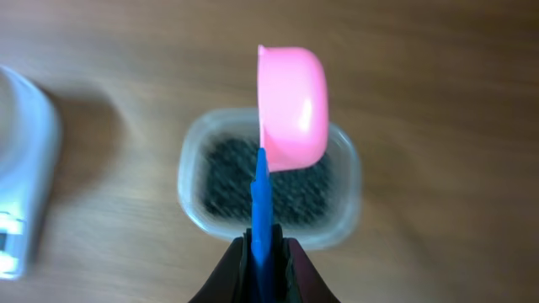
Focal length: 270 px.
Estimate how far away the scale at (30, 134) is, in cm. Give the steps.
Actual span ≈ 19.7 cm
Edges: (30, 82), (30, 257)
Apparent span = 257 - 82 = 175 px
Depth = focal length * actual span / apparent span = 270 * 19.7 / 175 = 30.4 cm
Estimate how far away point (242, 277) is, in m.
0.07
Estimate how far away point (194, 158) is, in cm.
25.5
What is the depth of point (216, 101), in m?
0.34
